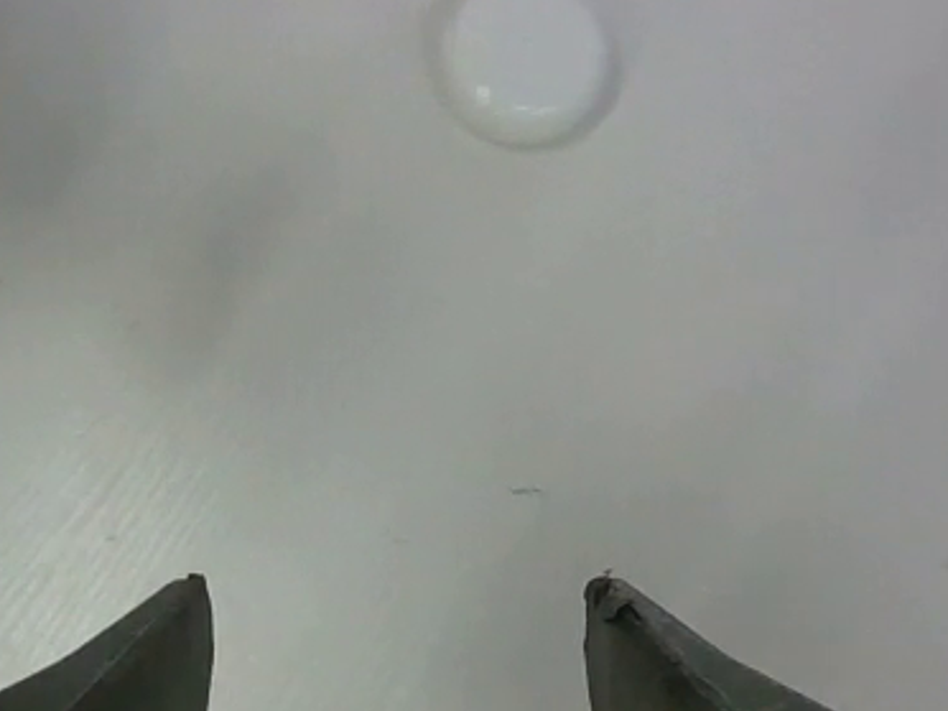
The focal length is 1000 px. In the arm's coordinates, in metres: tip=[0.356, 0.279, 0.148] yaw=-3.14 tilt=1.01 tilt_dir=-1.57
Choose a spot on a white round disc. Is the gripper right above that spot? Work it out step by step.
White round disc: pixel (526, 54)
Where the gripper would land: (396, 603)
Gap right in the picture ≈ 0.035 m
Gap up in the picture ≈ 0.154 m
Picture right, in the arm's axes = (cos(yaw), sin(yaw)) = (cos(-3.14), sin(-3.14)) = (-1.000, -0.002)
Picture up, in the arm's axes = (-sin(yaw), cos(yaw)) = (0.002, -1.000)
Move = gap right × picture right + gap up × picture up = 0.035 × (-1.000, -0.002) + 0.154 × (0.002, -1.000) = (-0.035, -0.154) m
New position = tip + move = (0.356, 0.279) + (-0.035, -0.154) = (0.321, 0.125) m
Length of the move = √((-0.035)² + (-0.154)²) = 0.158 m
Lined up (within 0.02 m)? 0.158 ≥ 0.02, so no
